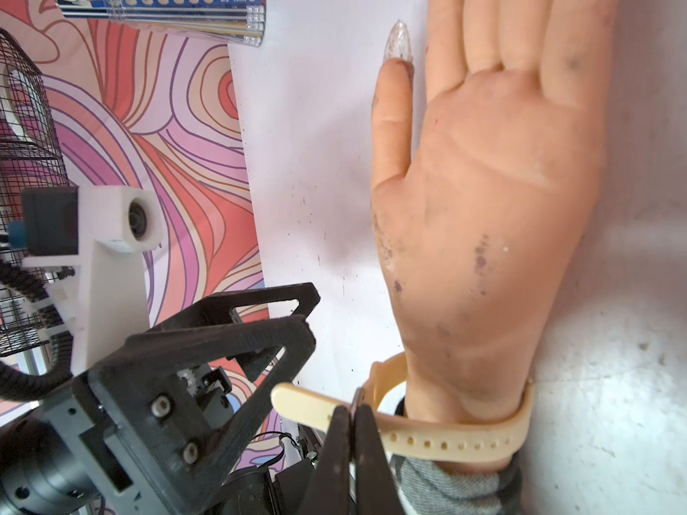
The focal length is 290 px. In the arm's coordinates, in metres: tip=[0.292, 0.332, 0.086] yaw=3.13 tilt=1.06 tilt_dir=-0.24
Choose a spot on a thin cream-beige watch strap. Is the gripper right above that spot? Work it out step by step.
Thin cream-beige watch strap: at (453, 441)
Spot straight below the gripper: (442, 386)
Gap right in the picture ≈ 0.012 m
Gap up in the picture ≈ -0.012 m
Picture right, in the arm's axes = (cos(yaw), sin(yaw)) = (cos(3.13), sin(3.13)) = (-1.000, 0.012)
Picture up, in the arm's axes = (-sin(yaw), cos(yaw)) = (-0.012, -1.000)
Move = gap right * picture right + gap up * picture up = 0.012 * (-1.000, 0.012) + (-0.012) * (-0.012, -1.000) = (-0.012, 0.012) m
New position = tip + move = (0.292, 0.332) + (-0.012, 0.012) = (0.280, 0.344) m
Length of the move = sqrt((-0.012)^2 + 0.012^2) = 0.017 m
Lined up (within 0.02 m)? 0.017 < 0.02, so yes
